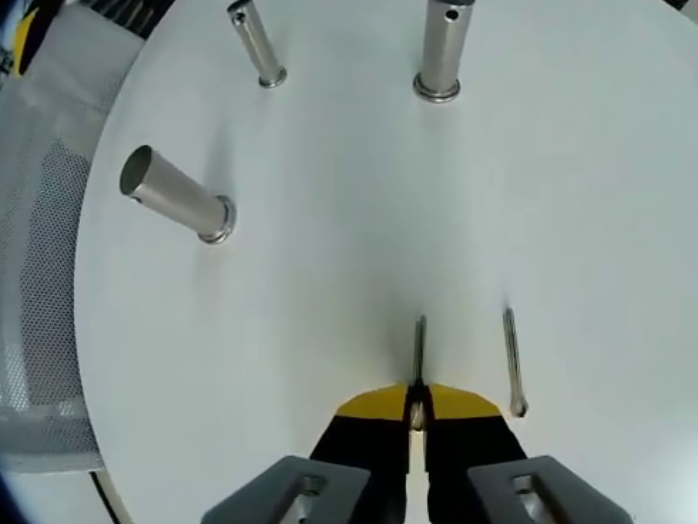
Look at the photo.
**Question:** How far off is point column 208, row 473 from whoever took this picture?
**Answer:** roughly 0.129 m

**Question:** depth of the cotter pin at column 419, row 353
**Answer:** roughly 0.124 m

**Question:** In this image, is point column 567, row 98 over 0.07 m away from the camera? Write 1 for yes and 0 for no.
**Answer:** 1

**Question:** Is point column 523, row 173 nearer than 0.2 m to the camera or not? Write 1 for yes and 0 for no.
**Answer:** 1

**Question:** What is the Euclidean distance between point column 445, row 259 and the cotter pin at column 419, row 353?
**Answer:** roughly 0.043 m

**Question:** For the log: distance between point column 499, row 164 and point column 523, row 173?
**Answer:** roughly 0.014 m

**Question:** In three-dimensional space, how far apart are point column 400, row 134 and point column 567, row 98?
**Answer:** roughly 0.116 m

